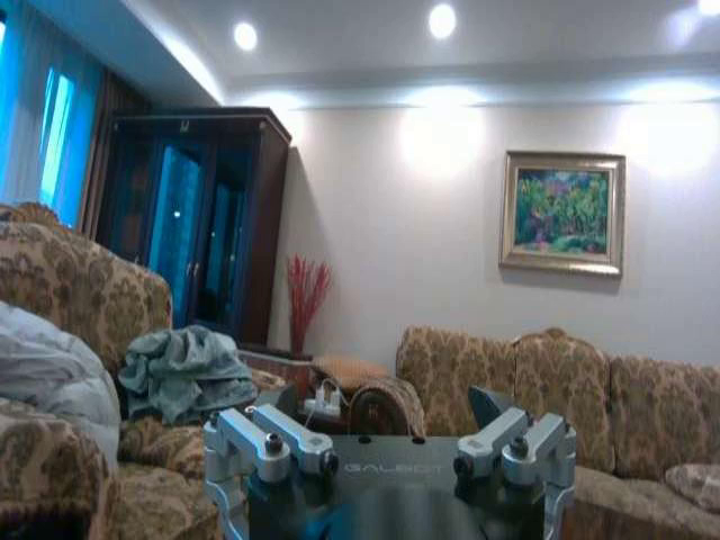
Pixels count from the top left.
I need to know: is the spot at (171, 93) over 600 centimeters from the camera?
no
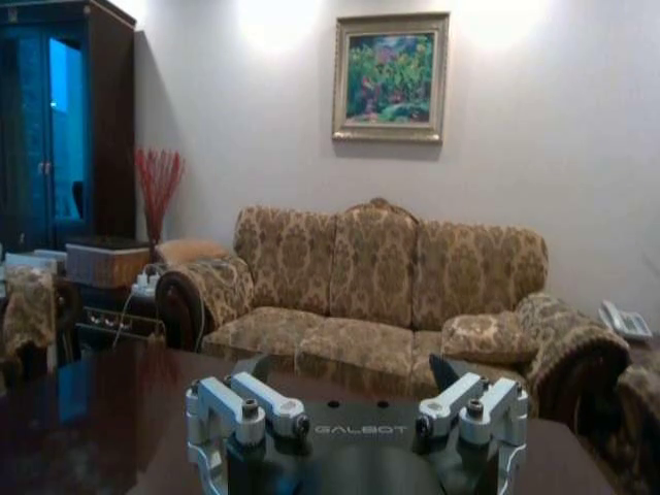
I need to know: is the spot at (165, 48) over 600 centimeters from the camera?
no
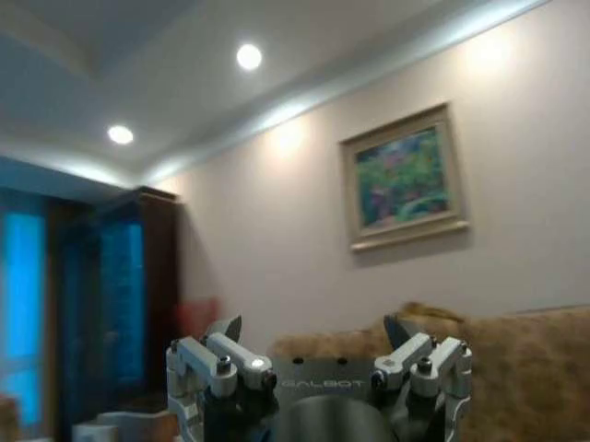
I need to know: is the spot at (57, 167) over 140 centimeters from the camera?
yes
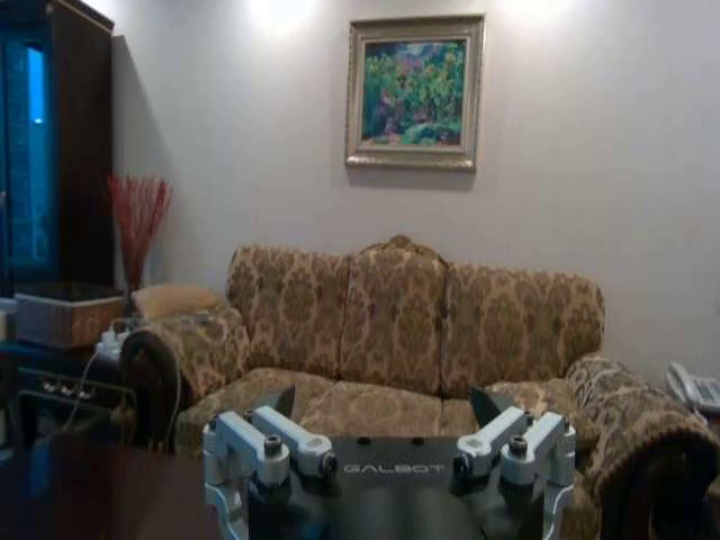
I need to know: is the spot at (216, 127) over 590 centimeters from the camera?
no
